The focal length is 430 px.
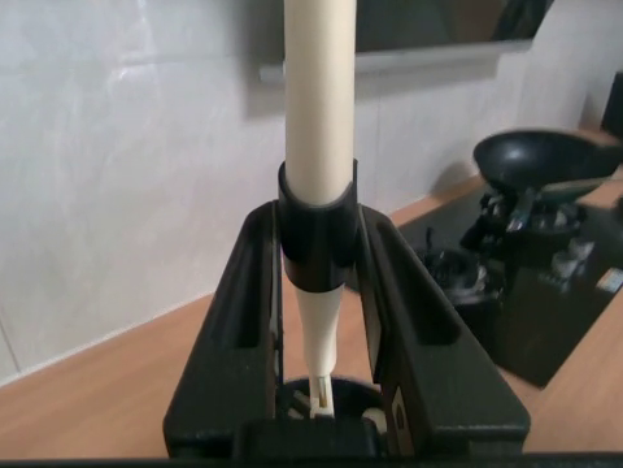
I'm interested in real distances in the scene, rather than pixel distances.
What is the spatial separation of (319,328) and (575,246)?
0.869m

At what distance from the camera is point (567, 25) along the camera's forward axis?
1.383 m

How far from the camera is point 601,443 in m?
0.485

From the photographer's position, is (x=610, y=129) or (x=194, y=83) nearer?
(x=194, y=83)

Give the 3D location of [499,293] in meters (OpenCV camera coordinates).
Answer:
(0.319, 0.101, 0.741)

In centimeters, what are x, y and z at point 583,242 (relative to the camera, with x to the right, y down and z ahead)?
(54.1, 1.7, 87.2)

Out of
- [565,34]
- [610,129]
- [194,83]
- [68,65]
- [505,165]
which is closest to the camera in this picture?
[68,65]

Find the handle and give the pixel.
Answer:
(318, 117)

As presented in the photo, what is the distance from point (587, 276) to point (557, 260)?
0.186 ft

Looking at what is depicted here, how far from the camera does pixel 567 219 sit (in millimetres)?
956

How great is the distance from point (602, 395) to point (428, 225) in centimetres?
51.5

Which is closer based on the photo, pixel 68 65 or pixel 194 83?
pixel 68 65

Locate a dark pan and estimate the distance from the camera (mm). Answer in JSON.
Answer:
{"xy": [548, 155], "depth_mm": 1081}

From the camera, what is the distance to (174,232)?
2.284 ft

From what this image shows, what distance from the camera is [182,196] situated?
684 mm

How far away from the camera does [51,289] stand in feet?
1.920

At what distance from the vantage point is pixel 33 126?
50.8cm

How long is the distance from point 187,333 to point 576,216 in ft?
2.839

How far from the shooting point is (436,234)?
0.968m
